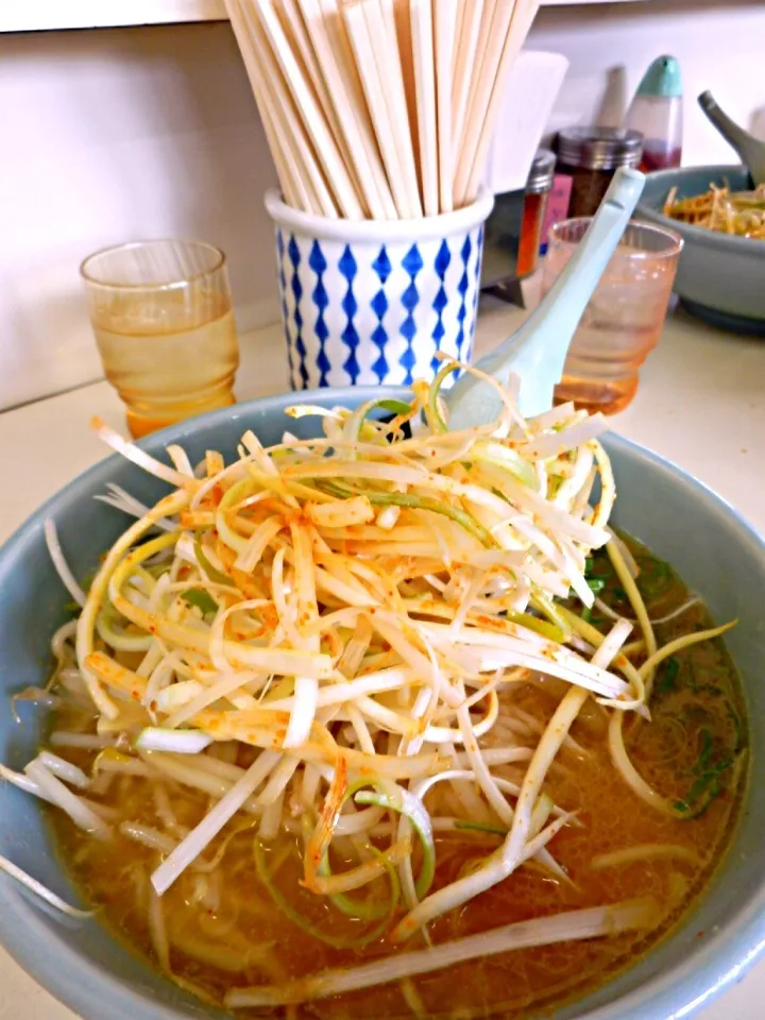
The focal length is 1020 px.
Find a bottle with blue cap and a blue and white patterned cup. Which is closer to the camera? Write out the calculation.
Bottle with blue cap: at (659, 115), depth: about 71.9 cm
Blue and white patterned cup: at (376, 292), depth: about 44.3 cm
Comparison: 44.3 < 71.9
Closer to the camera: blue and white patterned cup
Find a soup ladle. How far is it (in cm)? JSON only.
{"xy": [548, 319], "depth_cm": 40.2}
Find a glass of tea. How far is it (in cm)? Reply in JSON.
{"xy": [163, 327], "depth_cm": 47.3}
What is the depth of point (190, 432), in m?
0.41
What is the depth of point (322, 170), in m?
0.42
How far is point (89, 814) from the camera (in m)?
0.34
